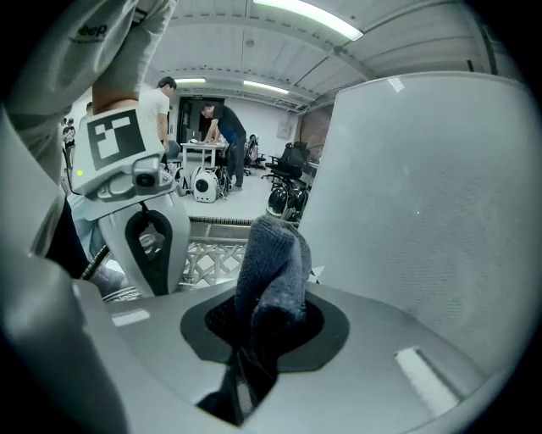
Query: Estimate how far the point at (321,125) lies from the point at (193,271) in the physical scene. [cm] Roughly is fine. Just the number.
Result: 428
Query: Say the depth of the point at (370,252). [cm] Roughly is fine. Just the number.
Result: 9
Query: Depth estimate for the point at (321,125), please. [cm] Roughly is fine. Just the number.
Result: 310
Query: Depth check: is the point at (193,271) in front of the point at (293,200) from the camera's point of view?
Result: Yes.
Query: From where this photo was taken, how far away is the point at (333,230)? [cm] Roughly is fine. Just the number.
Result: 14
